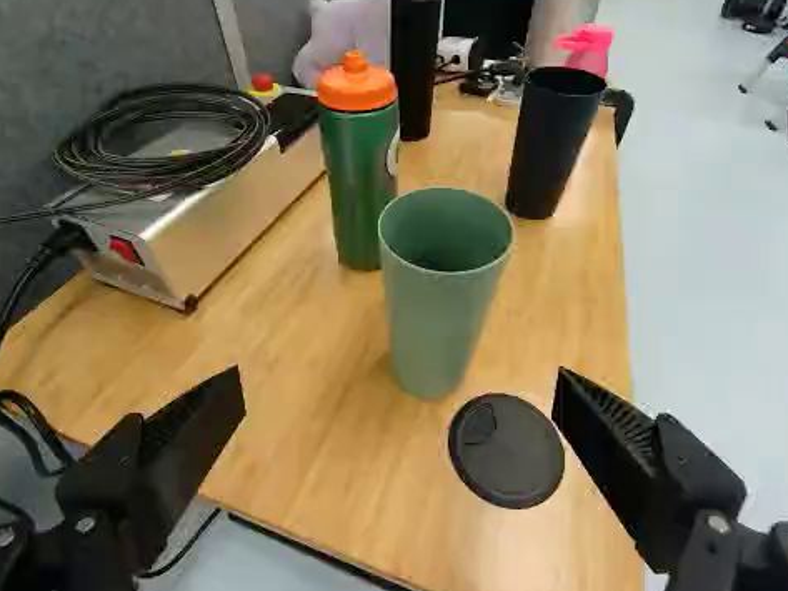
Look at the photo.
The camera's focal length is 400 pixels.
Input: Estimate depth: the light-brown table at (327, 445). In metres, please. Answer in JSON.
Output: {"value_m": 0.322}
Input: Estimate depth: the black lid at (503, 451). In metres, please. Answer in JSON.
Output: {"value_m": 0.317}
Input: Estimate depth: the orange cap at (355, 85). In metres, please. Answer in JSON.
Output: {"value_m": 0.322}
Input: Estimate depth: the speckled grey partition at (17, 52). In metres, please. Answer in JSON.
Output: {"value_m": 0.373}
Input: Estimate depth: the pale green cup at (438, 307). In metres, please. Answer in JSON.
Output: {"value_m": 0.248}
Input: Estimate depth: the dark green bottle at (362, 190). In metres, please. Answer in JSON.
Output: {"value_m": 0.379}
